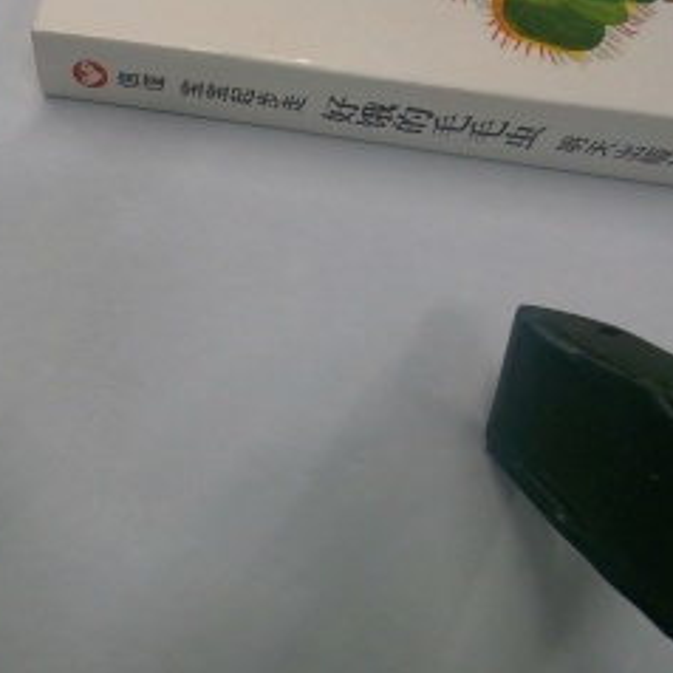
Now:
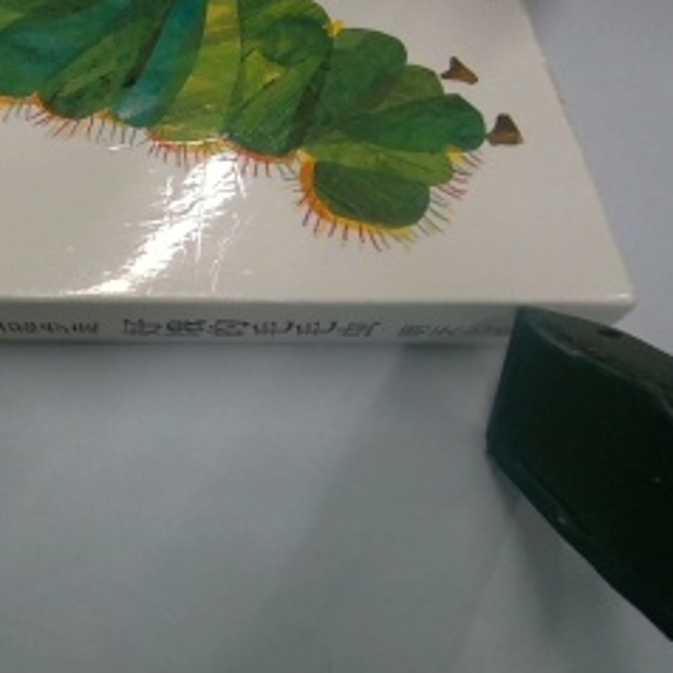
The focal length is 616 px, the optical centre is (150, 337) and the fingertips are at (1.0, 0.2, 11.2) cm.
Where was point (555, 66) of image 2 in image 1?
out of view
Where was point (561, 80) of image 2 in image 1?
out of view
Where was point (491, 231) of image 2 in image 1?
[657, 61]
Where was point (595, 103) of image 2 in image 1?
out of view
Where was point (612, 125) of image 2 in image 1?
out of view
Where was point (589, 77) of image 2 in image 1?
out of view
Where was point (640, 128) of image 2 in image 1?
out of view
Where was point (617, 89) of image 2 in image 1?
out of view
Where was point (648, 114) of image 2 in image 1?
out of view
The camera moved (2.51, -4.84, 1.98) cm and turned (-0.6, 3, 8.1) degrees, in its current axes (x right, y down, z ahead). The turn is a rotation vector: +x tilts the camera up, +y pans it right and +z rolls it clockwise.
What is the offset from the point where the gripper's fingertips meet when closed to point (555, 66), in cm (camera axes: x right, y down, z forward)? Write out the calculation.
Same point in image 1: out of view, so can't triangulate
Depth by eye ≈ 12.7 cm
Right of the camera ≈ 8.5 cm
Down from the camera ≈ -5.7 cm
From the fingertips = (right, down, depth) - fingertips = (8.5, -5.7, 12.7) - (1.0, 0.2, 11.2) = (7.5, -5.9, 1.5) cm
Between the fingers? no
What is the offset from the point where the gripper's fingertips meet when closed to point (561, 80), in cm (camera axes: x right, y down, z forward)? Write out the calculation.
Same point in image 1: out of view, so can't triangulate
Depth by eye ≈ 12.6 cm
Right of the camera = (x - centre x) * depth / focal length = (561 - 150) * 12.6 / 616 = 8.4 cm
Down from the camera = (y - centre y) * depth / focal length = (80 - 337) * 12.6 / 616 = -5.3 cm
From the fingertips = (right, down, depth) - fingertips = (8.4, -5.3, 12.6) - (1.0, 0.2, 11.2) = (7.4, -5.5, 1.4) cm
Between the fingers? no
